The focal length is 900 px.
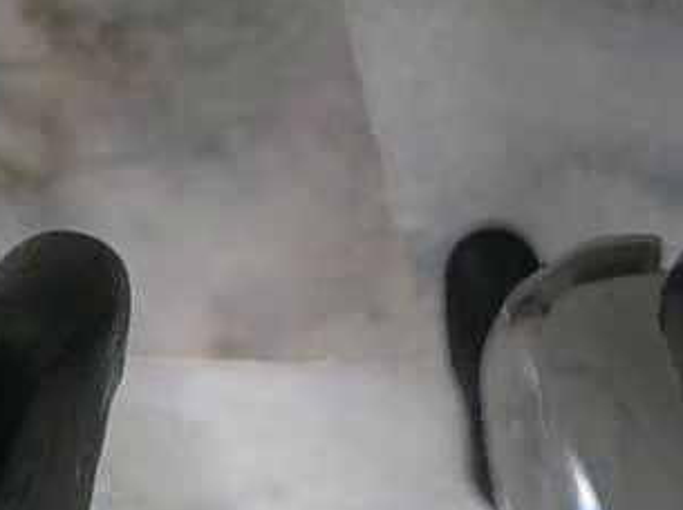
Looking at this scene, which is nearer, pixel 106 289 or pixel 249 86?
pixel 106 289

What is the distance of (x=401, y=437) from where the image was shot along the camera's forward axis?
629 mm

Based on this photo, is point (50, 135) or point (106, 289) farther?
point (50, 135)

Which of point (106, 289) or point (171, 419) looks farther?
point (171, 419)

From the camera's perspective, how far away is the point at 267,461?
0.632m

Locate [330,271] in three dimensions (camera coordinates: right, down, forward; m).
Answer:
(-0.007, 0.012, 0.612)

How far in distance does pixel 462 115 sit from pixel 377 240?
0.330ft

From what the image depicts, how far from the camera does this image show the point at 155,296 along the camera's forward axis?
61.5 centimetres

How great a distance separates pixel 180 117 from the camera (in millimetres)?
599

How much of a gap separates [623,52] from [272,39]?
231 millimetres

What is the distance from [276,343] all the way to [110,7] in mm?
250

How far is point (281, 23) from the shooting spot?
1.939ft

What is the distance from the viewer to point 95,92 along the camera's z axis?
59.7 cm

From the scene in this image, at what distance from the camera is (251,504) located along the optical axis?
0.637 meters

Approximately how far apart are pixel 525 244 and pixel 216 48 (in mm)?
244

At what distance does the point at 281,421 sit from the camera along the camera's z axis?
62.7 cm

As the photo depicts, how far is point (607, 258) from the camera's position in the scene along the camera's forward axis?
27.7cm

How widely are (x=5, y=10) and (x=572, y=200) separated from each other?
39.7 cm

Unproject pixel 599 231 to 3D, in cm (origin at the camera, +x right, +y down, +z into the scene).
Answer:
(17.4, -1.6, 60.9)

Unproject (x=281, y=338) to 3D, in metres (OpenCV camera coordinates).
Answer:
(-0.041, 0.058, 0.619)

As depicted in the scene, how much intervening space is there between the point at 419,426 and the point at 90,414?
55.5cm
